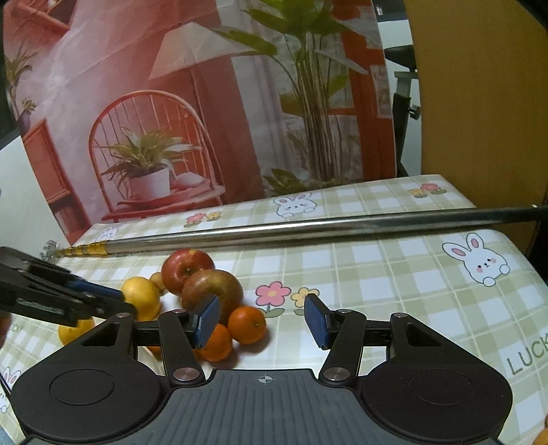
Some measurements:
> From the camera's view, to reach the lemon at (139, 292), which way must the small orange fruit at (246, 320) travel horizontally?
left
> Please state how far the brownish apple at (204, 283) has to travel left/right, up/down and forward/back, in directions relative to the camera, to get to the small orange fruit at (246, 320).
right 1.7 inches, then down 1.2 inches, then back 0.7 inches
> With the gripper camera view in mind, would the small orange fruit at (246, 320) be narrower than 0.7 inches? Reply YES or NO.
NO
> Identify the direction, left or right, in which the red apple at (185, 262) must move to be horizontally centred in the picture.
right
